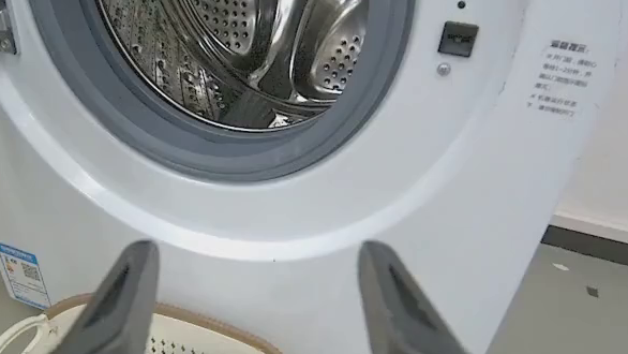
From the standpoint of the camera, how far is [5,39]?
19.31 inches

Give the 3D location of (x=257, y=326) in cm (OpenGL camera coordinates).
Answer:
(-6.2, -16.6, -56.6)

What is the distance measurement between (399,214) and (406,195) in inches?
0.65

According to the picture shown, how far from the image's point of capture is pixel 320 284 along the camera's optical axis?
0.512 metres

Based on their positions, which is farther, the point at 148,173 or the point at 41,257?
the point at 41,257

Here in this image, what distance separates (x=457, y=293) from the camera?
0.473 meters

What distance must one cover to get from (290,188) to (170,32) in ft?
1.494

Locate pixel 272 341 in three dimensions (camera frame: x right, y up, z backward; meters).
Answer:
(-0.046, -0.185, -0.572)

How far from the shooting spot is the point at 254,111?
77.9cm

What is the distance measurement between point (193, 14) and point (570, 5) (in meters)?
0.639

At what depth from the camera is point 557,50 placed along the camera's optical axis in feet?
1.173

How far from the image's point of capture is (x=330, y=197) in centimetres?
48.1

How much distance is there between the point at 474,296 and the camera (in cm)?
47.1

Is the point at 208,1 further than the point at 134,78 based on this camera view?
Yes

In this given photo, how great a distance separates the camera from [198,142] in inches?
20.52

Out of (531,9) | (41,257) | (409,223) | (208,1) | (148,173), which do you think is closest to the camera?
(531,9)

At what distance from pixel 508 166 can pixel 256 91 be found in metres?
0.530

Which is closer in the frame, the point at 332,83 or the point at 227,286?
the point at 227,286

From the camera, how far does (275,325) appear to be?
55.8cm

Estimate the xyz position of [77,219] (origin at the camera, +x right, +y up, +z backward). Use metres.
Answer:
(-0.271, -0.048, -0.571)

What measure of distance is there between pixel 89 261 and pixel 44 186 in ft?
0.350

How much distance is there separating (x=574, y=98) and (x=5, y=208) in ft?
1.974

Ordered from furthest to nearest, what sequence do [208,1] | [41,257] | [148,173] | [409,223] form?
[208,1] > [41,257] > [148,173] > [409,223]
